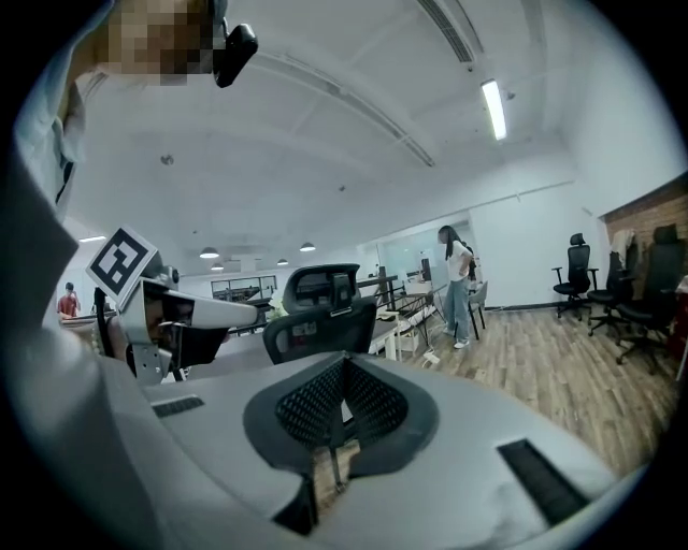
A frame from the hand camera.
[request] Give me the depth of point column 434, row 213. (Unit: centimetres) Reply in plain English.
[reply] Maybe 310 cm.
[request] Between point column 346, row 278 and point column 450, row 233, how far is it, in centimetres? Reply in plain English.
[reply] Close to 187 cm.
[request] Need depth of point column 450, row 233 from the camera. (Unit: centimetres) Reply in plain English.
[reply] Depth: 179 cm.
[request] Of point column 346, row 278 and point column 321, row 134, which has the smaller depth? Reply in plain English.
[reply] I'd say point column 346, row 278.
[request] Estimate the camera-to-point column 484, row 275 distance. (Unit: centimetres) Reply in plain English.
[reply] About 256 cm.
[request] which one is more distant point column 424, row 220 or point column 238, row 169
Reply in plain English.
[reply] Point column 424, row 220 is further.
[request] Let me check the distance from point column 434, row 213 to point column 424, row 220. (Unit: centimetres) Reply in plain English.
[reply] Looks like 29 cm.
